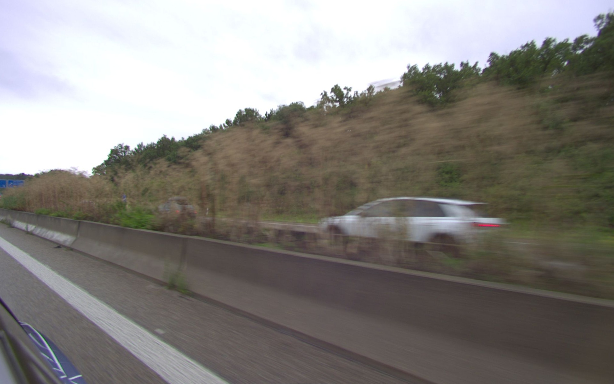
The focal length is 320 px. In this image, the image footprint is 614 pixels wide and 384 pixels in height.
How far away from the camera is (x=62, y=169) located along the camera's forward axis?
13934mm

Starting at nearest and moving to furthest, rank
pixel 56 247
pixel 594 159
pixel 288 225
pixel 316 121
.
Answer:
pixel 594 159
pixel 316 121
pixel 288 225
pixel 56 247

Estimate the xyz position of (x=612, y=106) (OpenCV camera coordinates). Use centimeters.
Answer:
(231, -61, 237)

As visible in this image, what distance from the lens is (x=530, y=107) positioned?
8.06 ft

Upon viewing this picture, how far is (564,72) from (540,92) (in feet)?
0.62

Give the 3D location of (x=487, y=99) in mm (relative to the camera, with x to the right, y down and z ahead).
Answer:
(1676, -805, 2888)

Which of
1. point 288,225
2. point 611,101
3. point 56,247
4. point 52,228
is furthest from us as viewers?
point 52,228

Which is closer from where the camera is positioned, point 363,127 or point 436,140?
point 436,140

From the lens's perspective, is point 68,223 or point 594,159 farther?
point 68,223

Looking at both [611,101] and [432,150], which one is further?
[432,150]

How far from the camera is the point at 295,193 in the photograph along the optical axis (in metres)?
5.11

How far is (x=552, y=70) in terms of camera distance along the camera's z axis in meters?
2.39

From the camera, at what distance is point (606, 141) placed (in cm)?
239

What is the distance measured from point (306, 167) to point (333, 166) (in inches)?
26.4

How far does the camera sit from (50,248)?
957 centimetres

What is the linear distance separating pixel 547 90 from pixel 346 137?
6.45ft

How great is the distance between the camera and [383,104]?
333cm

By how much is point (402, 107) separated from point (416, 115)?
180mm

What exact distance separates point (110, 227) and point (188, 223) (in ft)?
6.54

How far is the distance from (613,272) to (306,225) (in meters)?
3.90

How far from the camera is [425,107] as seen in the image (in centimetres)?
333

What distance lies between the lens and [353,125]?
3.89 m

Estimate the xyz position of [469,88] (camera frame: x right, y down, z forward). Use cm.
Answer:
(161, -95, 307)
